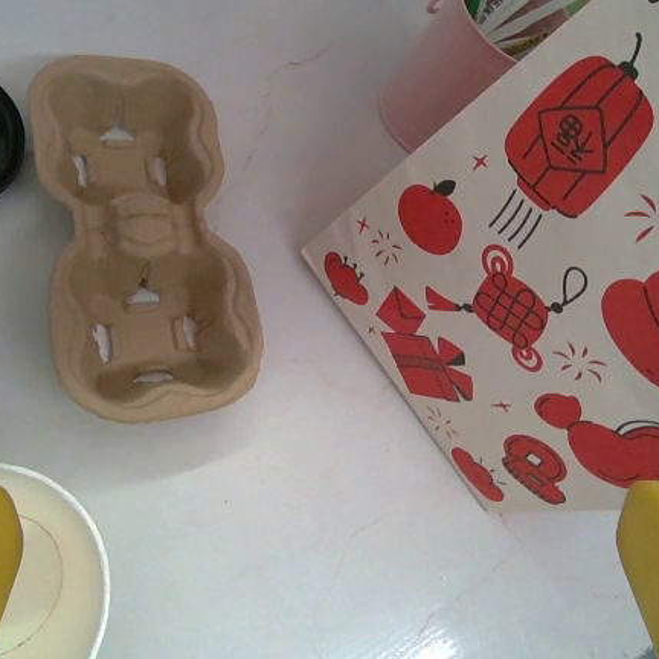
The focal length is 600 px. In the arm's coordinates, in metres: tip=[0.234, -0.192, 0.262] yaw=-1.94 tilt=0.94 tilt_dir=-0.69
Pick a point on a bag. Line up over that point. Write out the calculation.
Bag: at (578, 299)
Where the gripper would land: (129, 548)
Offset right in the picture ~ 0.151 m
Offset up in the picture ~ 0.091 m
Picture right, in the arm's axes = (cos(yaw), sin(yaw)) = (cos(-1.94), sin(-1.94)) = (-0.361, -0.933)
Picture up, in the arm's axes = (-sin(yaw), cos(yaw)) = (0.933, -0.361)
Move = offset right * picture right + offset up * picture up = 0.151 * (-0.361, -0.933) + 0.091 * (0.933, -0.361) = (0.030, -0.174) m
Target = tip + move = (0.234, -0.192) + (0.030, -0.174) = (0.264, -0.366) m
Distance to move = sqrt(0.030**2 + (-0.174)**2) = 0.177 m
Already lined up (within 0.02 m)? 0.177 >= 0.02, so no
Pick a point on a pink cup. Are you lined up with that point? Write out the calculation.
Pink cup: at (453, 63)
Where the gripper would land: (129, 548)
Offset right in the picture ~ 0.166 m
Offset up in the picture ~ 0.292 m
Picture right, in the arm's axes = (cos(yaw), sin(yaw)) = (cos(-1.94), sin(-1.94)) = (-0.361, -0.933)
Picture up, in the arm's axes = (-sin(yaw), cos(yaw)) = (0.933, -0.361)
Move = offset right * picture right + offset up * picture up = 0.166 * (-0.361, -0.933) + 0.292 * (0.933, -0.361) = (0.213, -0.260) m
Target = tip + move = (0.234, -0.192) + (0.213, -0.260) = (0.447, -0.452) m
Distance to move = sqrt(0.213**2 + (-0.260)**2) = 0.336 m
Lined up (within 0.02 m)? 0.336 >= 0.02, so no
